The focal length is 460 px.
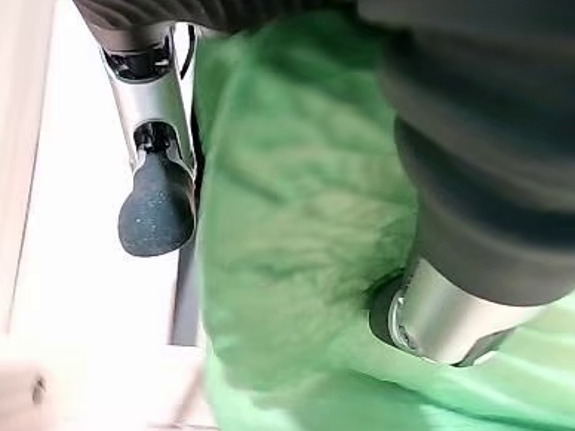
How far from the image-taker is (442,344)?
92 millimetres

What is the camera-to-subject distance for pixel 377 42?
0.261 feet

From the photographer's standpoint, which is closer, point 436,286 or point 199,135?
point 436,286

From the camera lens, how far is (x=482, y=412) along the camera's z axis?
0.119 m

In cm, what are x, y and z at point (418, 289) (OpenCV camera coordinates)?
(2.5, 1.4, 8.7)

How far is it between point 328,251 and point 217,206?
2.7 cm

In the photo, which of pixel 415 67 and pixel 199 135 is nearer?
pixel 415 67

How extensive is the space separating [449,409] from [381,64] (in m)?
0.095

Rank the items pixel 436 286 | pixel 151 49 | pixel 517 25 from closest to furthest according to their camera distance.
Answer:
pixel 517 25 < pixel 436 286 < pixel 151 49

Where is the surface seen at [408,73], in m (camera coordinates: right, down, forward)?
(0.015, -0.018, 0.062)

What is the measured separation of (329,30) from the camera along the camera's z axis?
8.5 centimetres

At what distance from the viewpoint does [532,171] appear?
0.056 metres

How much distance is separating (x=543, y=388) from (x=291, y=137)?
0.089 m

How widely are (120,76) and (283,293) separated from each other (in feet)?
0.206

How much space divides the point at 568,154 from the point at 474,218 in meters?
0.015

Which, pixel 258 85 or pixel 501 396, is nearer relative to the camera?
pixel 258 85

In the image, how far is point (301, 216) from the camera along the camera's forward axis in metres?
0.101

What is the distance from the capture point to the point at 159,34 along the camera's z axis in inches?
4.00

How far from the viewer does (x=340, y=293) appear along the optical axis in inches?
4.22

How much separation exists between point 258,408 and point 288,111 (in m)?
0.077

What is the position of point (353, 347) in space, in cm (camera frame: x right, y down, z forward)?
(1.7, 3.4, 11.6)

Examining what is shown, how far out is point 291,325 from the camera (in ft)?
0.370

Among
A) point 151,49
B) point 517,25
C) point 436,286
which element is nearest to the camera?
point 517,25
